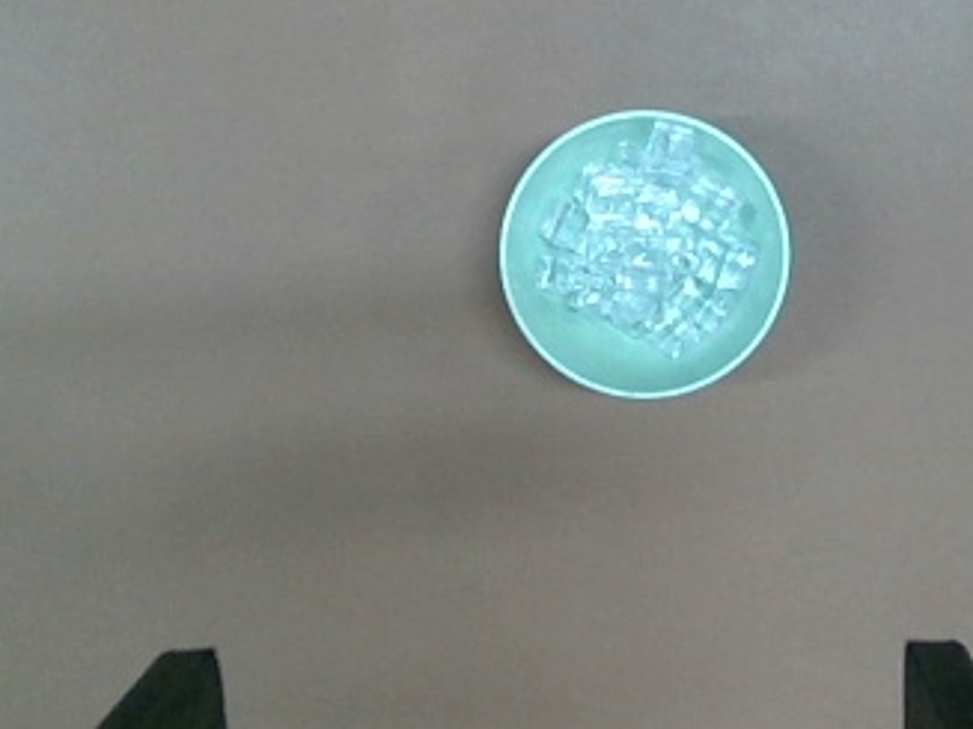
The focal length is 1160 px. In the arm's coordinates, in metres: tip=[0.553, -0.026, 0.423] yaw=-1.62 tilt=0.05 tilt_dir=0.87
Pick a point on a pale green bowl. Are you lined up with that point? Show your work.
Pale green bowl: pixel (584, 346)
Spot straight below the gripper: (641, 293)
Offset right in the picture ~ -0.028 m
Offset up in the picture ~ -0.024 m
Picture right, in the arm's axes = (cos(yaw), sin(yaw)) = (cos(-1.62), sin(-1.62)) = (-0.049, -0.999)
Picture up, in the arm's axes = (-sin(yaw), cos(yaw)) = (0.999, -0.049)
Move = offset right * picture right + offset up * picture up = -0.028 * (-0.049, -0.999) + (-0.024) * (0.999, -0.049) = (-0.023, 0.029) m
New position = tip + move = (0.553, -0.026) + (-0.023, 0.029) = (0.530, 0.003) m
Distance to move = sqrt((-0.023)**2 + 0.029**2) = 0.037 m
Lined up (within 0.02 m)? 0.037 >= 0.02, so no
